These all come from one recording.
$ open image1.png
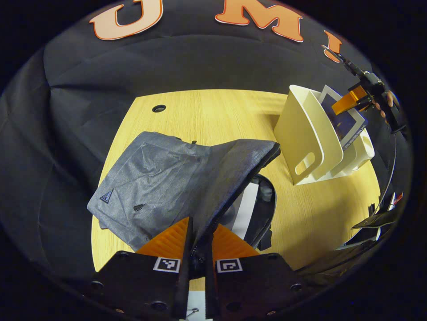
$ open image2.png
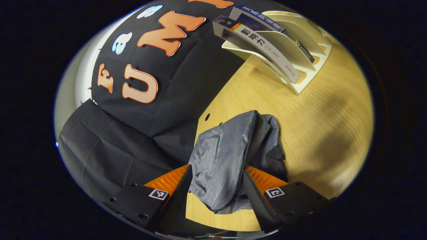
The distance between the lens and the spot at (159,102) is 0.744 m.
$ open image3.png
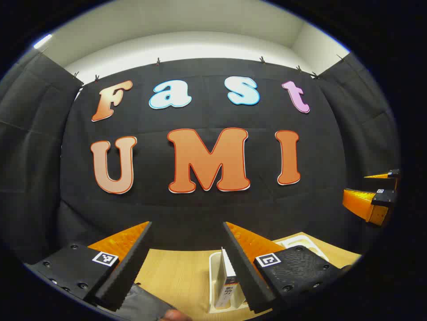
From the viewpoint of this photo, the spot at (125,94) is 0.689 m away.
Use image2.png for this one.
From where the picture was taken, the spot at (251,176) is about 0.103 m away.
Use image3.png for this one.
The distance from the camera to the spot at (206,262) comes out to 0.504 m.
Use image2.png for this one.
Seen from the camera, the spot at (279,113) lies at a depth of 0.220 m.
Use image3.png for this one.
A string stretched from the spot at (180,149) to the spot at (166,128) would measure 0.146 m.
